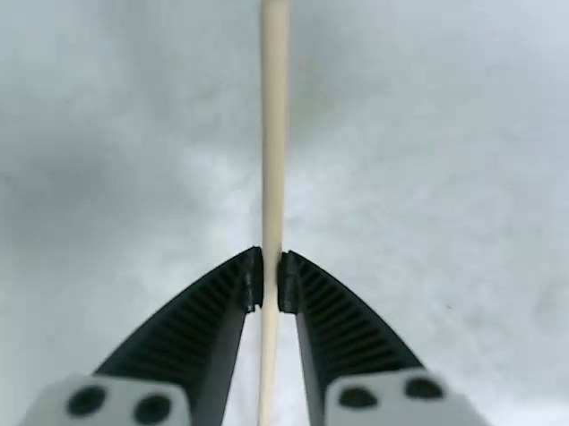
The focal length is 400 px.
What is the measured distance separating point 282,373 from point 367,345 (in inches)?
3.98

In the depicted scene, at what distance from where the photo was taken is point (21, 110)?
13.9 cm

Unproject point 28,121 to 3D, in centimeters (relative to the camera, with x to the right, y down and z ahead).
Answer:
(-8.8, -3.2, 14.1)

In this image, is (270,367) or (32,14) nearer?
(32,14)

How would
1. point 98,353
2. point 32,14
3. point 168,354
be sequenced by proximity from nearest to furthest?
point 168,354 < point 32,14 < point 98,353

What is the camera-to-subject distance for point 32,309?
166 mm

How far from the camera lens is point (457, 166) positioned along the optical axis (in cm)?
15.1

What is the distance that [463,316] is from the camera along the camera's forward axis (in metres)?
0.174

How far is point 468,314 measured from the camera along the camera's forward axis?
17.4cm

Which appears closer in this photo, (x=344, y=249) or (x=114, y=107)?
(x=114, y=107)

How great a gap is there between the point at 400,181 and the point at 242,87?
0.222 feet

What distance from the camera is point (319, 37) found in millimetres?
134

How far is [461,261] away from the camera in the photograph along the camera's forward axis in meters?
0.165

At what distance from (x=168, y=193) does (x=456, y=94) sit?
0.110 meters

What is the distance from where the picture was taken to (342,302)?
0.105 metres

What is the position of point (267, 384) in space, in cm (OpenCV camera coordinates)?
(-0.8, 7.7, 18.1)

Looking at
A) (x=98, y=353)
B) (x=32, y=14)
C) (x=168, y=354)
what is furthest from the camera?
(x=98, y=353)

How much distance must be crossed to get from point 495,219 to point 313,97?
0.287ft

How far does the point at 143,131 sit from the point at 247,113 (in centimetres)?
3.7

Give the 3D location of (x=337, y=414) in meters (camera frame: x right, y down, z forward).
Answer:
(0.009, 0.035, 0.070)

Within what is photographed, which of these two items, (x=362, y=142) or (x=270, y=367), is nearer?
(x=362, y=142)

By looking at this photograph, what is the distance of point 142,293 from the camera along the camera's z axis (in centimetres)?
16.5
